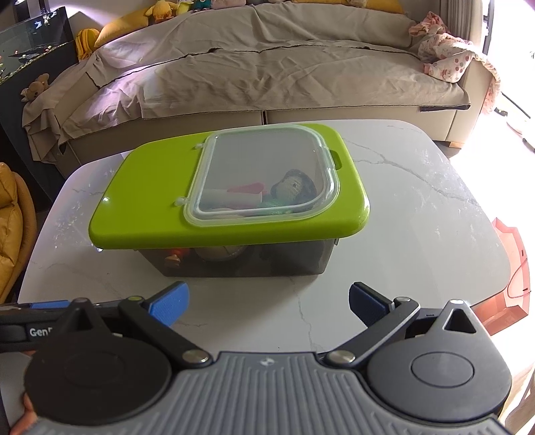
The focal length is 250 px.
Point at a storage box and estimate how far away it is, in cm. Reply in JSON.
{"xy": [264, 200], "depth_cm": 28.0}
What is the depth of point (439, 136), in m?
1.118
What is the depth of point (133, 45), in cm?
109.9
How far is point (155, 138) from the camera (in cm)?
102.8
